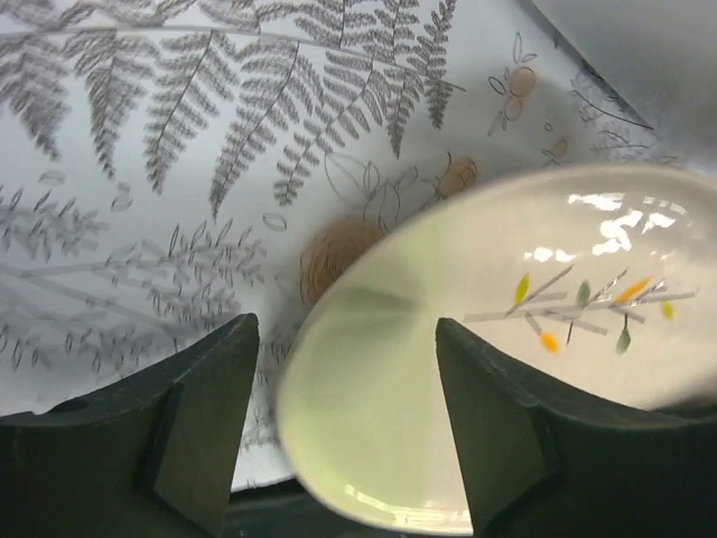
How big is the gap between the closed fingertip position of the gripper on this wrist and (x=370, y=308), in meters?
0.014

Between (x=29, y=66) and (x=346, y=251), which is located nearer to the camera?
(x=29, y=66)

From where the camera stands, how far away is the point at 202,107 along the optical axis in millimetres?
120

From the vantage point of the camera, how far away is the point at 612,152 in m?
0.216

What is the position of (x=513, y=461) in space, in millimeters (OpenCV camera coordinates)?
(30, 35, 80)

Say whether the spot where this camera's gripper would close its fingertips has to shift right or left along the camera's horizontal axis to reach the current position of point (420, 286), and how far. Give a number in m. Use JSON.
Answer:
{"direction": "right", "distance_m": 0.027}

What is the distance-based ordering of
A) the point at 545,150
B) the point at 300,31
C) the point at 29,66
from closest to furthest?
the point at 29,66 → the point at 300,31 → the point at 545,150

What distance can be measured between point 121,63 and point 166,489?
0.319 ft

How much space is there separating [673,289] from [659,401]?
0.214 ft

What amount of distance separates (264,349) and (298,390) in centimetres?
2.1

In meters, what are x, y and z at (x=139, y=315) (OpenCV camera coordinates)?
(-0.067, 0.013, 0.138)

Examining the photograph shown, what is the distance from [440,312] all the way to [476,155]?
0.064 m

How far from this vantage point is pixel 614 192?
0.140 m

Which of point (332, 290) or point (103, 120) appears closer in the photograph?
point (103, 120)

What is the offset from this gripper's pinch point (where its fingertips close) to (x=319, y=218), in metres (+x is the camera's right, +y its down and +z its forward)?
(-0.009, -0.037, 0.004)

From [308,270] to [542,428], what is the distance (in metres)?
0.107

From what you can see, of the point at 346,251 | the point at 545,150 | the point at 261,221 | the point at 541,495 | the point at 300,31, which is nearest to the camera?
the point at 541,495

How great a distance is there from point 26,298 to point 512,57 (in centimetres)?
17.8

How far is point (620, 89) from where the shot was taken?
0.593 feet

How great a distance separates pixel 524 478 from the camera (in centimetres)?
7.5

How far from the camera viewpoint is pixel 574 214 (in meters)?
0.145

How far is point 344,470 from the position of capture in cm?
20.9

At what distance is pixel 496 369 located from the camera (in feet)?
0.315

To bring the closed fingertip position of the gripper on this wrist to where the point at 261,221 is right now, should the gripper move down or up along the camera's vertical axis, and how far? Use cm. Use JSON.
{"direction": "up", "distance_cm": 3.5}

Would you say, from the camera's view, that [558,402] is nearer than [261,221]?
Yes

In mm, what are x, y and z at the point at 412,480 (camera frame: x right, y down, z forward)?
(32, 106, 224)

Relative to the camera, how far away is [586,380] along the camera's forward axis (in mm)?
190
